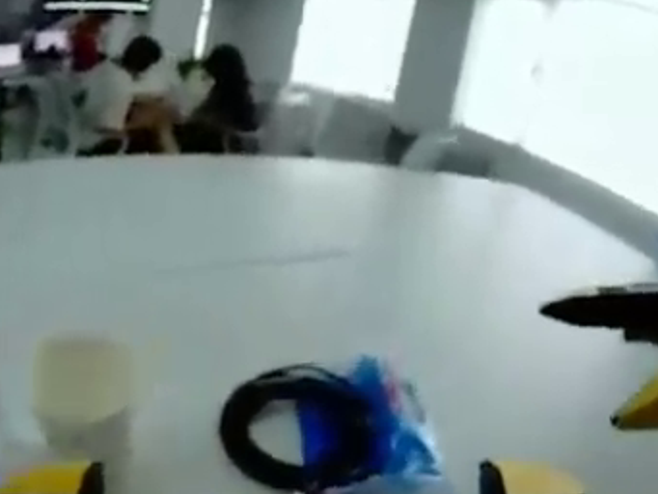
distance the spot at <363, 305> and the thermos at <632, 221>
I can't see the thermos here.
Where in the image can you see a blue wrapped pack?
<388, 435>
